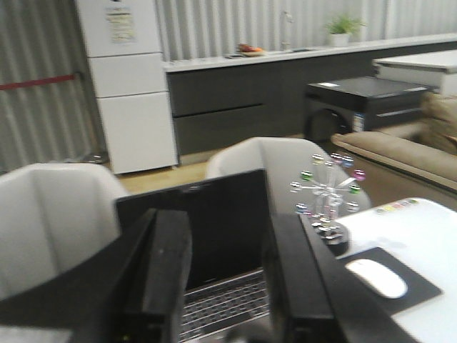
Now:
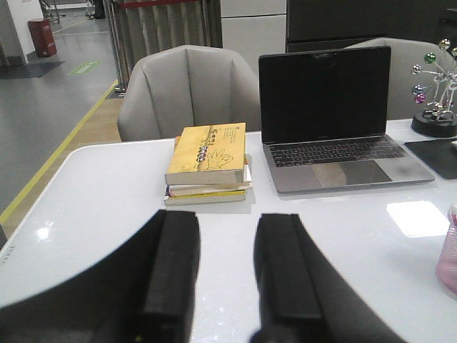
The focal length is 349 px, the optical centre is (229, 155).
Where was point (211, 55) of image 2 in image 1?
[67, 174]
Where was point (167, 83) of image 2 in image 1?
[7, 220]
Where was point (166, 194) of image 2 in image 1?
out of view
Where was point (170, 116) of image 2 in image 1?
[15, 260]
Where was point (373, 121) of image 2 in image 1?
[263, 250]
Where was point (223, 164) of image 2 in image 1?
out of view
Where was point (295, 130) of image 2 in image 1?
hidden
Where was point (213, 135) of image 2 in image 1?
hidden
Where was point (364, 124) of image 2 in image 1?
[253, 256]
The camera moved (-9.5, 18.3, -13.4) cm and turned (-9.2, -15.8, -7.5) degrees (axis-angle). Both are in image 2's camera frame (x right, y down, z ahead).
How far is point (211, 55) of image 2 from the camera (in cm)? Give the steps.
In image 1: (67, 174)
Lens distortion: small
With the camera's turn undone = (67, 174) rotated by (9.2, 15.8, 7.5) degrees = (175, 105)
Shift in y = 105 - 55 = 50 px
Pixels from centre = 105 - 155 = -50 px
Depth = (focal length × move down - pixels from centre × move ahead) / shift = (349 × 18.3 - (-50) × (-13.4)) / 50 = (6386.7 - 670) / 50 = 5716.7 / 50 = 114.3 cm
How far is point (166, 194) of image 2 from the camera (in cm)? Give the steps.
In image 1: out of view, so can't triangulate
Depth ≈ 66.4 cm
